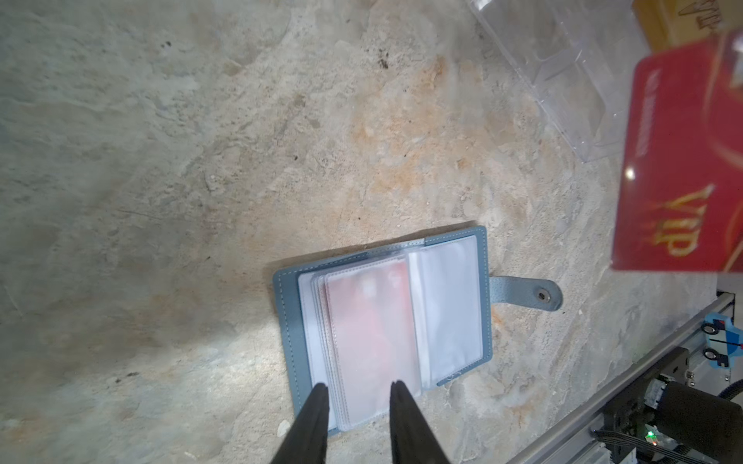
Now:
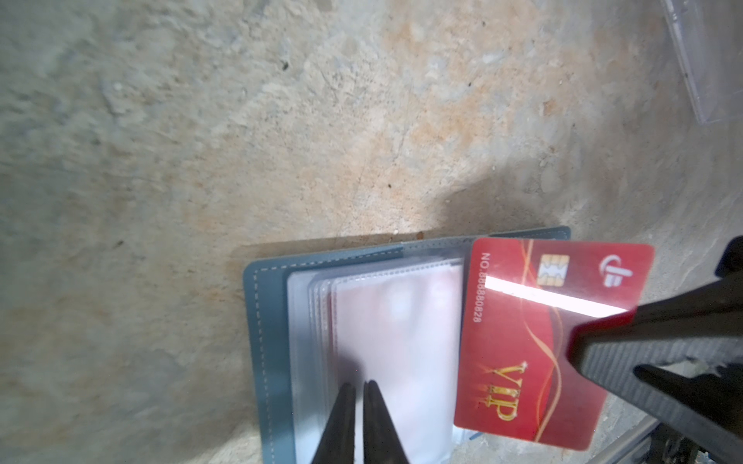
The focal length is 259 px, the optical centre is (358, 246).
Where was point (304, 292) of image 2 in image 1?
[308, 284]
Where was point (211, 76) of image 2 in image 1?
[257, 167]
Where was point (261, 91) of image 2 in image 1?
[283, 172]
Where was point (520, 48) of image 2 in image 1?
[436, 131]
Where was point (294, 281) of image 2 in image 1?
[302, 279]
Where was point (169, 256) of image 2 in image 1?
[233, 264]
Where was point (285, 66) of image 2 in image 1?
[295, 158]
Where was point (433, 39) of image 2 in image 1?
[379, 134]
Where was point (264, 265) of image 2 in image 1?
[284, 271]
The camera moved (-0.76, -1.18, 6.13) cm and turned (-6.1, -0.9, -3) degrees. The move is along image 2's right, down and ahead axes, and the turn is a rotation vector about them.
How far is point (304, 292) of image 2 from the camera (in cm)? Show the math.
Same point in image 1: (308, 284)
Lens distortion: small
Without the rotation = (308, 284) rotated by (6.1, 0.9, 3) degrees = (311, 254)
Parallax in y = 254 − 292 = -38 px
Pixels from centre = 254 − 246 = 8 px
Depth = (focal length × move down − pixels from centre × move ahead) / parallax = (259 × (-1.18) − 8 × 6.13) / (-38) = (-305.62 − 49.04) / (-38) = -354.66 / (-38) = 9.3 cm
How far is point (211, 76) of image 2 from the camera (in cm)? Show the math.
Same point in image 1: (257, 167)
Lens distortion: small, but non-square pixels can throw off triangulation
Depth ≈ 7.3 cm
